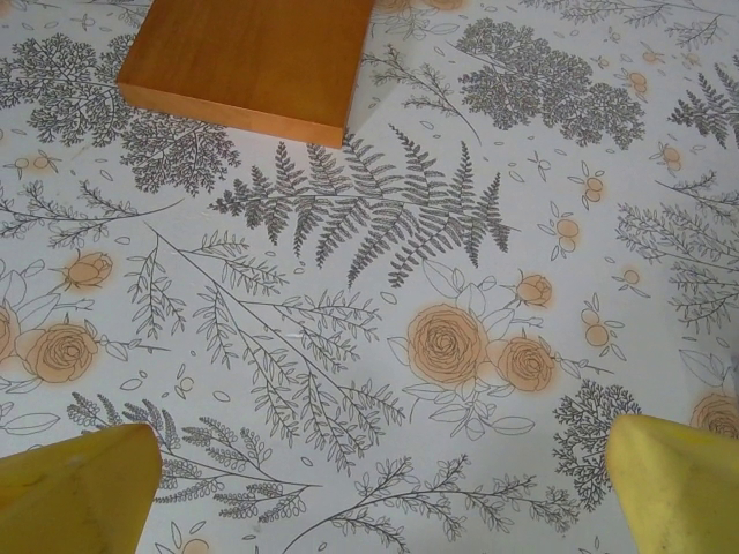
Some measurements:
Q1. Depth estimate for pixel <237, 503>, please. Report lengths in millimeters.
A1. It's about 187 mm away.

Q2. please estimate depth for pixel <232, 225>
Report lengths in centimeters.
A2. About 22.9 cm from the camera.

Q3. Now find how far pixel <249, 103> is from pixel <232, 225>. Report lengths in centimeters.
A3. 6.6 cm

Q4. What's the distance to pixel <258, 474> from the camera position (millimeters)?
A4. Around 191 mm.

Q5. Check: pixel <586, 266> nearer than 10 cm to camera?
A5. no

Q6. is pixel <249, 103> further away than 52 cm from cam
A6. no

